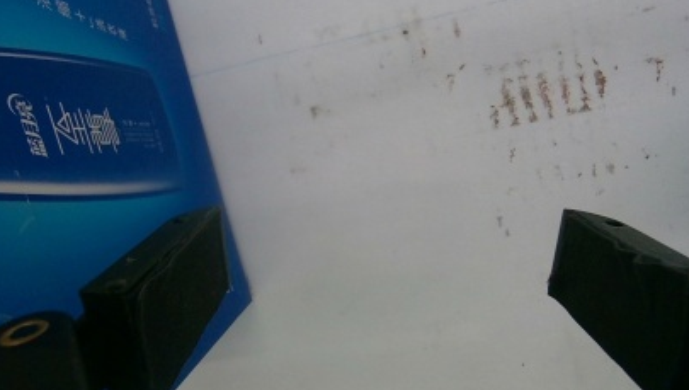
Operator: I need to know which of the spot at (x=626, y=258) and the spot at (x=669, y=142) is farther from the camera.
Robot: spot at (x=669, y=142)
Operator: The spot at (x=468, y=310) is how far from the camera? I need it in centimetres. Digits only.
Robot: 25.9
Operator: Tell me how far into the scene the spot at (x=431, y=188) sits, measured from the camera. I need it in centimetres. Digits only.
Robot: 24.8
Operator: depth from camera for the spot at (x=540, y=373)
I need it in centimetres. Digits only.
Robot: 26.2
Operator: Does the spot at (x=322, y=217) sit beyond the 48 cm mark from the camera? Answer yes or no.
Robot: no
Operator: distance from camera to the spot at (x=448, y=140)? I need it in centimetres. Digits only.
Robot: 24.2
